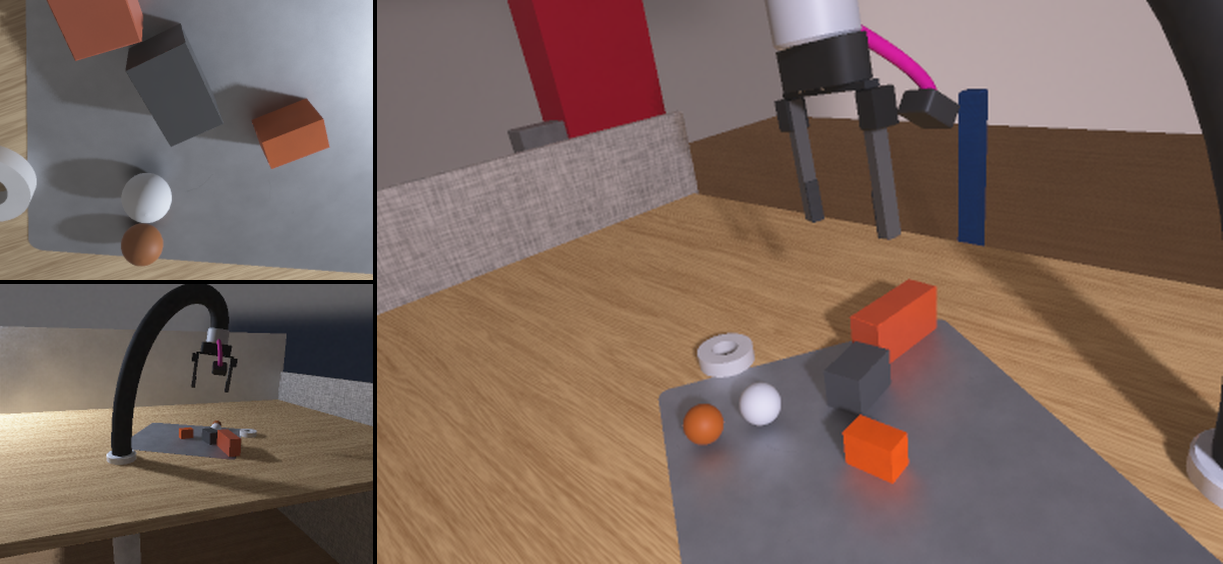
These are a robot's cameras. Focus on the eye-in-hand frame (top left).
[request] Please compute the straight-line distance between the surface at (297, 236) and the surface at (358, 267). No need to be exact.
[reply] 107 millimetres
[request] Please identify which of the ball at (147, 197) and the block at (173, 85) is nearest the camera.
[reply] the block
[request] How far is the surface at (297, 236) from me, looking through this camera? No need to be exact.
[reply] 387 millimetres
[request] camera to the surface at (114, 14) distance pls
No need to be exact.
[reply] 197 millimetres
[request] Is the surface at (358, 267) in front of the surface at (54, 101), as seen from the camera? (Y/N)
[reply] N
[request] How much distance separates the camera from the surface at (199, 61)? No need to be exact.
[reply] 276 millimetres
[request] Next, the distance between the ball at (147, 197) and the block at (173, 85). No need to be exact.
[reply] 101 millimetres
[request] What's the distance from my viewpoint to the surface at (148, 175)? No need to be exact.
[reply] 305 millimetres
